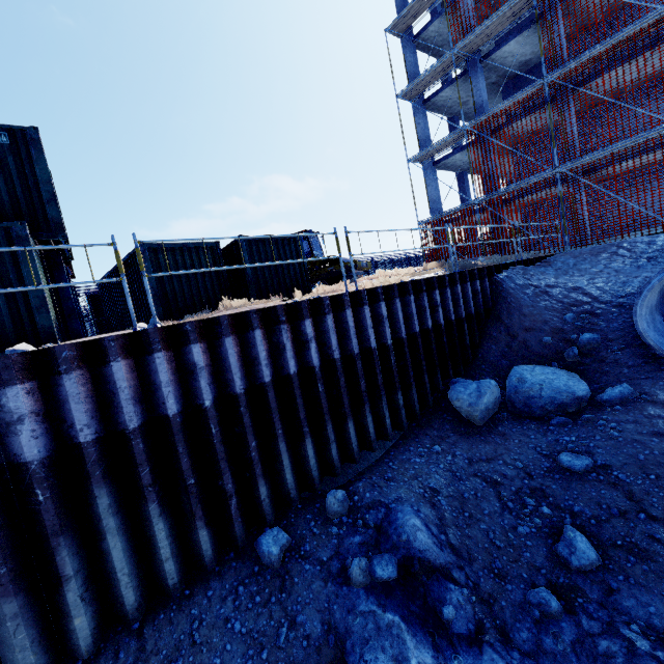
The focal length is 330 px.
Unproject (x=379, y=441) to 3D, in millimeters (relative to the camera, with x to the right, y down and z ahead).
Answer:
(1016, 2357, 7148)

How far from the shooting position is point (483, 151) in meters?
19.5

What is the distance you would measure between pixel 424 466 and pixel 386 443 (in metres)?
1.02

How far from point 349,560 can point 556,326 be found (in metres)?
7.88

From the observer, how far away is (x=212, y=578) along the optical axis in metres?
4.77

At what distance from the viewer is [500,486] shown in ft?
18.7

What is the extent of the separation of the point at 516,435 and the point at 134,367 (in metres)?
6.87

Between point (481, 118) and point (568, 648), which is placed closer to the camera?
point (568, 648)

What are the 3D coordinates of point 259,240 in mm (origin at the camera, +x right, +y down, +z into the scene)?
(-2484, -3163, 11438)

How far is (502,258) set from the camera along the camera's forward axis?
1377cm

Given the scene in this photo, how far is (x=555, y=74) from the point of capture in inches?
579

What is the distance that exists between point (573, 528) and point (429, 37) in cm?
2801

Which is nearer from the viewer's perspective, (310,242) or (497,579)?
(497,579)

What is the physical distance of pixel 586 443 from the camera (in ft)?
19.1

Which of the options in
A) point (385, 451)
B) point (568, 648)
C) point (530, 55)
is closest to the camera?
point (568, 648)

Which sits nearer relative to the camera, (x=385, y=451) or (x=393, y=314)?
(x=385, y=451)

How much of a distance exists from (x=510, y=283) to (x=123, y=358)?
1020cm

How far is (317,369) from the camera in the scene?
20.2 ft

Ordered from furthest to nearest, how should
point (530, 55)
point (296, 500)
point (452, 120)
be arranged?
point (452, 120) → point (530, 55) → point (296, 500)

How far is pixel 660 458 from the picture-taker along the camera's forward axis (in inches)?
201

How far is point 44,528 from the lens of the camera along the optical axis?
3826 millimetres

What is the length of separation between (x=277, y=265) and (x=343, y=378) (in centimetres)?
657

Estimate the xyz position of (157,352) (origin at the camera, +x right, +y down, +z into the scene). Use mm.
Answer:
(-2415, 279, 4586)
